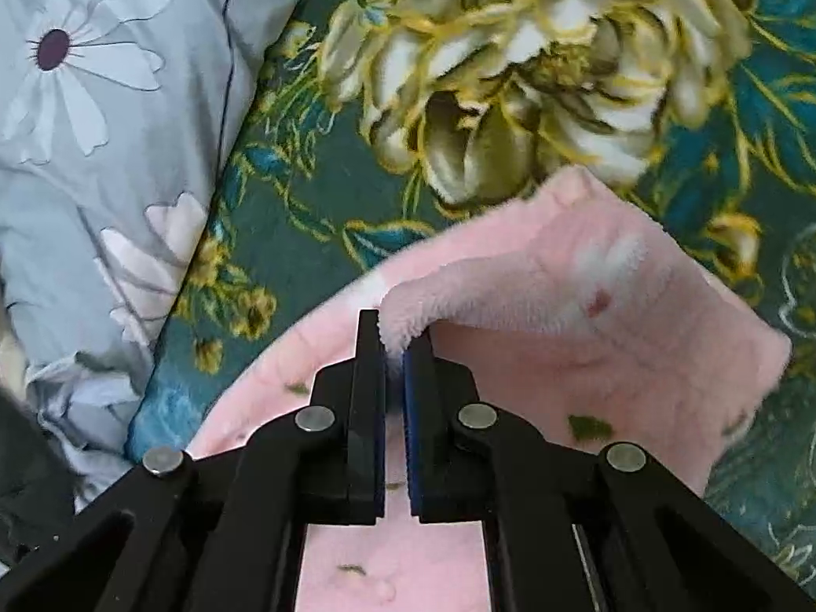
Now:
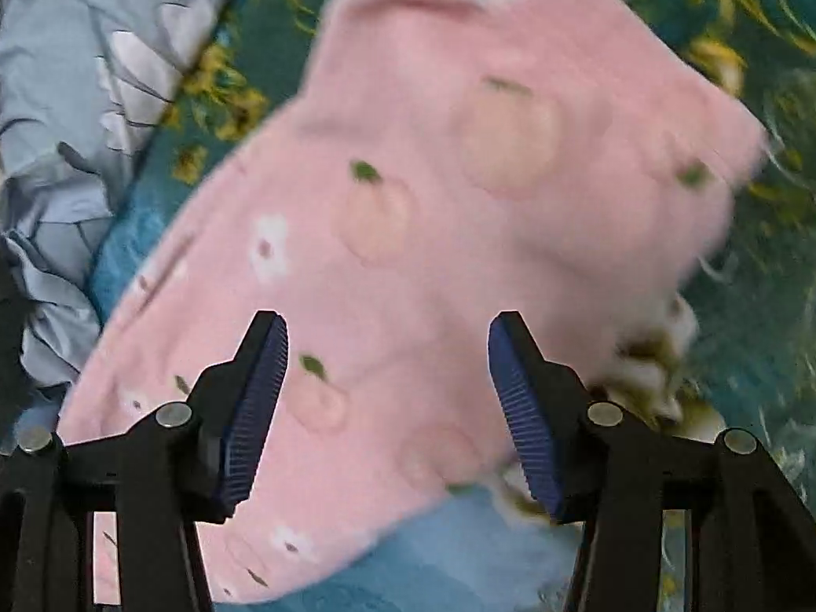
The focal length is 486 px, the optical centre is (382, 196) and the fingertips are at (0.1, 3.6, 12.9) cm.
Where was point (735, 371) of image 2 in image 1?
[745, 500]
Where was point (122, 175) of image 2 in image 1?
[144, 364]
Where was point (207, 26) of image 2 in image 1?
[199, 222]
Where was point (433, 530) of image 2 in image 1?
out of view
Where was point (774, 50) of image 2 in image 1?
[792, 206]
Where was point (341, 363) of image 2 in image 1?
[379, 562]
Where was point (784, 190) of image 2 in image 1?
[797, 347]
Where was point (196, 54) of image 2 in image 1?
[194, 249]
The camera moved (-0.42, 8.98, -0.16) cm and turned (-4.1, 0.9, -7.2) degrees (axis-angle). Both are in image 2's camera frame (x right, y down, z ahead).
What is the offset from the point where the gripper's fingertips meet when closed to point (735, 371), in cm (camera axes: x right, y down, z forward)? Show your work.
In image 1: (745, 500)
Lens distortion: too large to triangulate
Depth ≈ 18.5 cm
Right of the camera ≈ 17.8 cm
Down from the camera ≈ 8.8 cm
From the fingertips = (right, down, depth) − fingertips = (17.8, 8.8, 18.5) − (0.1, 3.6, 12.9) = (17.7, 5.2, 5.6) cm
Is that point where the fingertips would close? no
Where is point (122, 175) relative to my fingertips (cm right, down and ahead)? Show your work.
In image 1: (144, 364)
Lens distortion: too large to triangulate
Depth ≈ 30.7 cm
Right of the camera ≈ -18.3 cm
Down from the camera ≈ -1.5 cm
From the fingertips = (right, down, depth) − fingertips = (-18.3, -1.5, 30.7) − (0.1, 3.6, 12.9) = (-18.4, -5.1, 17.8) cm
Is that point where the fingertips would close? no
